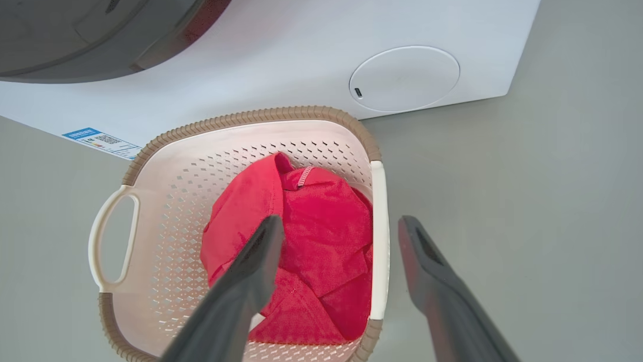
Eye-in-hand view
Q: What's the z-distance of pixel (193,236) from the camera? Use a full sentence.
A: The picture puts pixel (193,236) at a depth of 14.5 in.
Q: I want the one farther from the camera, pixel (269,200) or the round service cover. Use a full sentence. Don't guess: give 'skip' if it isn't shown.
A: Depth comparison of pixel (269,200) and the round service cover: the farther is pixel (269,200).
